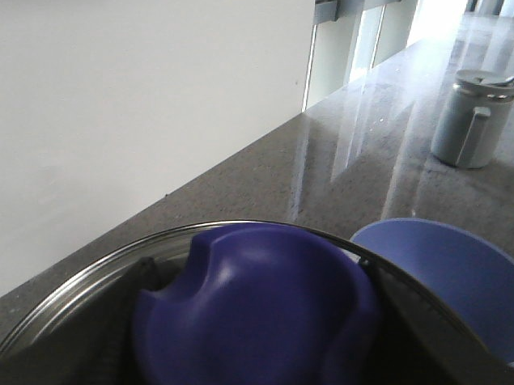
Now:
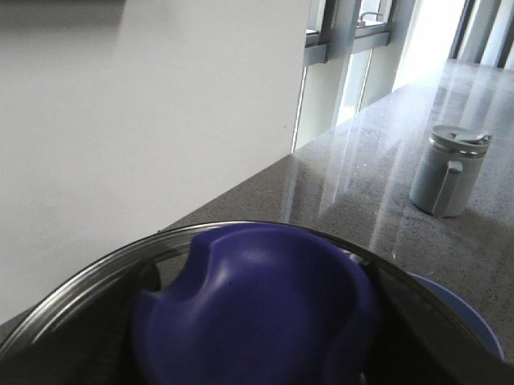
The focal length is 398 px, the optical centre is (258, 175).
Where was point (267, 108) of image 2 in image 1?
[275, 62]
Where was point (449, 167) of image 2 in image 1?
[476, 113]
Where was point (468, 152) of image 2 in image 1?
[496, 96]
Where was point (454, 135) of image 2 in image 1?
[480, 79]
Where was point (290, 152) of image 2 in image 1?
[302, 110]
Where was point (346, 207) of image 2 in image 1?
[363, 163]
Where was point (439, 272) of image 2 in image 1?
[465, 224]
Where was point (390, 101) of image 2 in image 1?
[405, 56]
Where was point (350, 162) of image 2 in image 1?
[366, 119]
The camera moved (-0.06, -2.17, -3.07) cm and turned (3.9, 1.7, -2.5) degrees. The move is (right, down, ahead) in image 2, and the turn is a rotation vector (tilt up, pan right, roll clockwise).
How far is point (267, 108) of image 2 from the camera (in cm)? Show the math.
Match in image 1: (275, 62)
Lens distortion: small
With the camera's turn undone = (275, 62) rotated by (-3.9, -1.7, 2.5) degrees = (267, 91)
Disparity in y = 91 - 108 = -17 px
Pixels from centre = 91 - 175 = -84 px
Depth = (focal length * move down - pixels from centre * move ahead) / disparity = (398 * (-2.17) - (-84) * (-3.07)) / (-17) = (-863.66 - 257.88) / (-17) = -1121.54 / (-17) = 66.0 cm
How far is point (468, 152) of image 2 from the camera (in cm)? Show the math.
Match in image 1: (496, 96)
Lens distortion: small
With the camera's turn undone = (496, 96) rotated by (-3.9, -1.7, 2.5) degrees = (480, 135)
Disparity in y = 135 - 152 = -17 px
Pixels from centre = 135 - 175 = -40 px
Depth = (focal length * move down - pixels from centre * move ahead) / disparity = (398 * (-2.17) - (-40) * (-3.07)) / (-17) = (-863.66 - 122.8) / (-17) = -986.46 / (-17) = 58.0 cm
